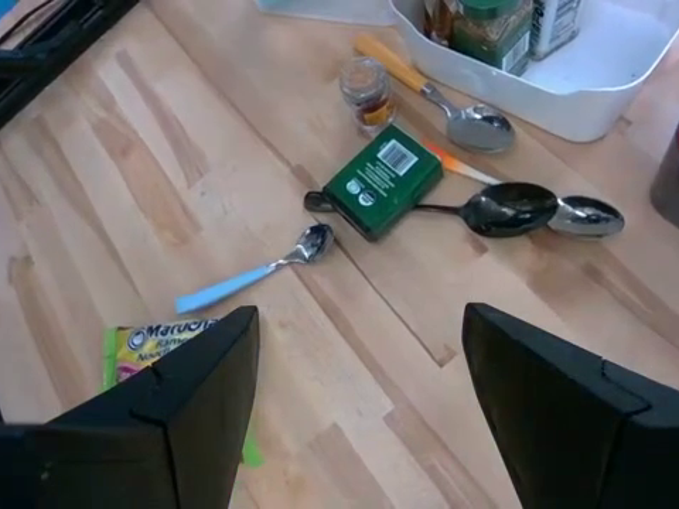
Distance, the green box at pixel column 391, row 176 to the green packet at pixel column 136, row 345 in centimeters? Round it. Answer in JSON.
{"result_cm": 25}
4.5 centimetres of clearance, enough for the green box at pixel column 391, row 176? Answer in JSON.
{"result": false}
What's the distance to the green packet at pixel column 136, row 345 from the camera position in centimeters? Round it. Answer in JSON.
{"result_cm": 38}
